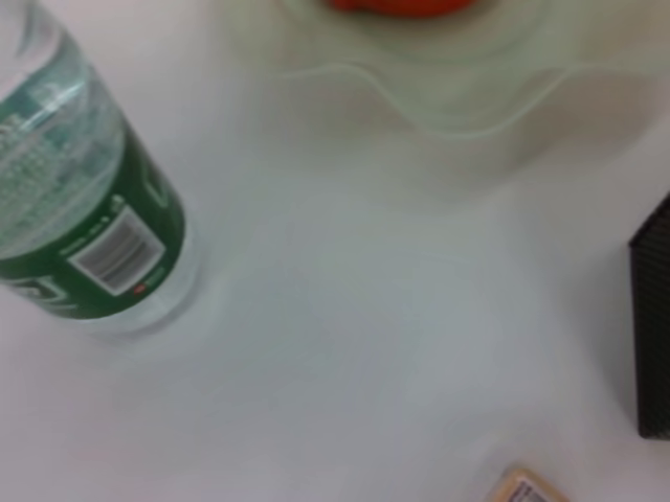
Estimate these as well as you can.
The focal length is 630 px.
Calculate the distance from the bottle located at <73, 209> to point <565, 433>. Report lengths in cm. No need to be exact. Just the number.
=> 16
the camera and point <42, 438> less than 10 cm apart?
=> no
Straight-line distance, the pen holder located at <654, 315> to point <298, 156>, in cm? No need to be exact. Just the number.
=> 14
